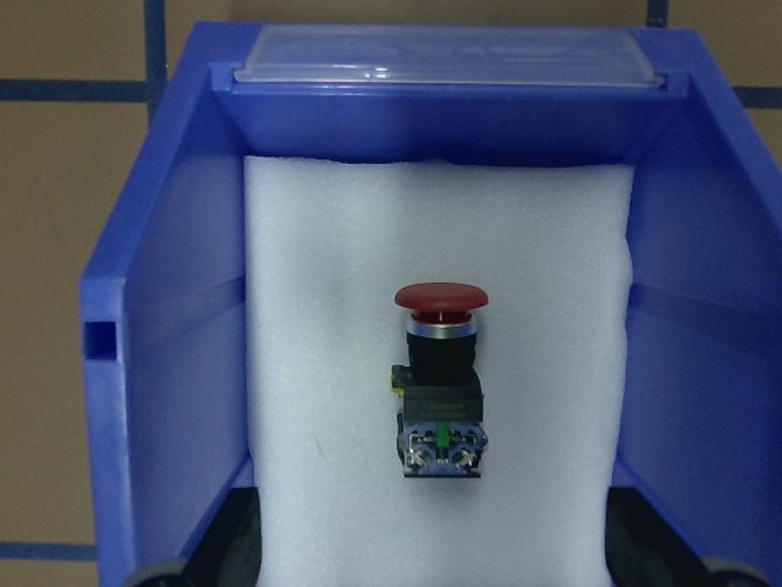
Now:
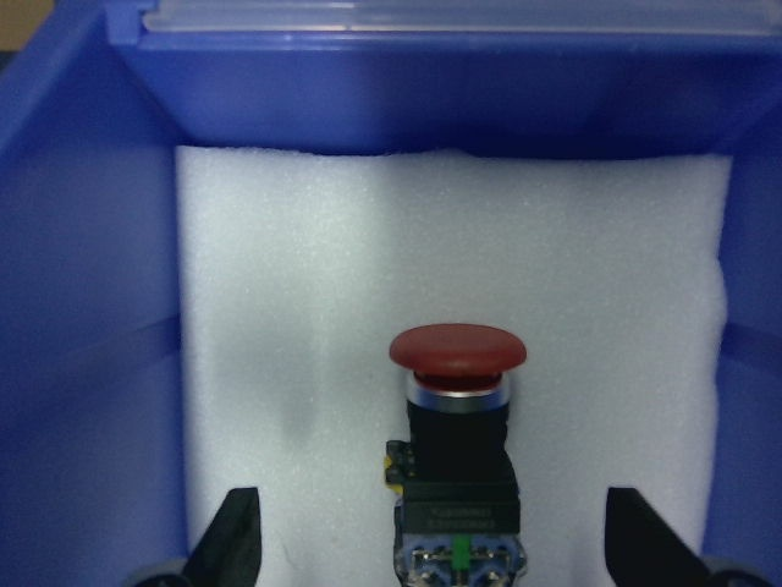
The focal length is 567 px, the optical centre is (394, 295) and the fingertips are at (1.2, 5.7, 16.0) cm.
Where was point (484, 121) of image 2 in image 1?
[460, 140]
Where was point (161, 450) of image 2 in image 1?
[234, 370]
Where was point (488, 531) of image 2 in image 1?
[461, 420]
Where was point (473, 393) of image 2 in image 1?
[451, 325]
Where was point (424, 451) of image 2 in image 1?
[419, 367]
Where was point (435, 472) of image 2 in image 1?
[425, 381]
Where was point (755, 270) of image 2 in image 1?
[648, 246]
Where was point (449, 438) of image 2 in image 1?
[435, 356]
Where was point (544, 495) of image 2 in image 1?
[503, 407]
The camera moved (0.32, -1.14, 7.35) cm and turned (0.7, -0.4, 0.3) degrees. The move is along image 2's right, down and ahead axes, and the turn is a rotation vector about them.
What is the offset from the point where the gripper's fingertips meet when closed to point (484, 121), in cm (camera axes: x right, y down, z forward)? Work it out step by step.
Same point in image 1: (460, 140)
Lens distortion: small
With the camera's turn undone = (460, 140) rotated by (-0.7, 0.4, -0.3) degrees = (463, 147)
Disparity in y = 147 − 121 = 26 px
Pixels from centre = 147 − 295 = -148 px
Depth = (focal length × move down − pixels from centre × move ahead) ÷ disparity = (567 × (-1.14) − (-148) × 7.35) ÷ 26 = (-646.38 − (-1087.8)) ÷ 26 = 441.42 ÷ 26 = 17.0 cm
Right of the camera = (x − centre x) × depth ÷ focal length = (484 − 394) × 17.0 ÷ 567 = 2.7 cm
Down from the camera = (y − centre y) × depth ÷ focal length = (121 − 295) × 17.0 ÷ 567 = -5.2 cm
Offset = (right, down, depth) − fingertips = (2.7, -5.2, 17.0) − (1.2, 5.7, 16.0) = (1.5, -10.9, 1.0) cm
Between the fingers? no
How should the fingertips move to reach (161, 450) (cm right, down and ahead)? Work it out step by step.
Same point in image 1: (234, 370)
Lens distortion: small
With the camera's turn undone = (234, 370) rotated by (-0.7, 0.4, -0.3) degrees = (238, 378)
Disparity in x = 238 − 161 = 77 px
Pixels from centre = 238 − 394 = -156 px
Depth = (focal length × move right − pixels from centre × move ahead) ÷ disparity = (567 × 0.32 − (-156) × 7.35) ÷ 77 = (181.44 − (-1146.6)) ÷ 77 = 1328.04 ÷ 77 = 17.2 cm
Right of the camera = (x − centre x) × depth ÷ focal length = (161 − 394) × 17.2 ÷ 567 = -7.1 cm
Down from the camera = (y − centre y) × depth ÷ focal length = (450 − 295) × 17.2 ÷ 567 = 4.7 cm
Offset = (right, down, depth) − fingertips = (-7.1, 4.7, 17.2) − (1.2, 5.7, 16.0) = (-8.3, -1.0, 1.2) cm
Between the fingers? no
